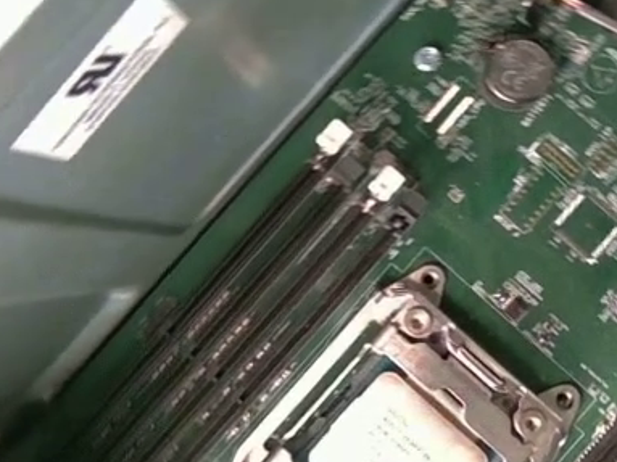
Point to a socket, then give the depth in centimeters. (Use skip if it's out of view.)
Answer: <239, 329>, 20.1 cm
How far does the camera sit from the point at <121, 282>?
Answer: 18.4 cm
Locate the case wall with one point. (Use skip if it's out of view.)
Answer: <161, 168>
Say the depth of the point at <49, 329>.
Answer: 17.5 cm
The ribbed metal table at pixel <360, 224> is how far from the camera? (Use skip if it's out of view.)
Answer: skip
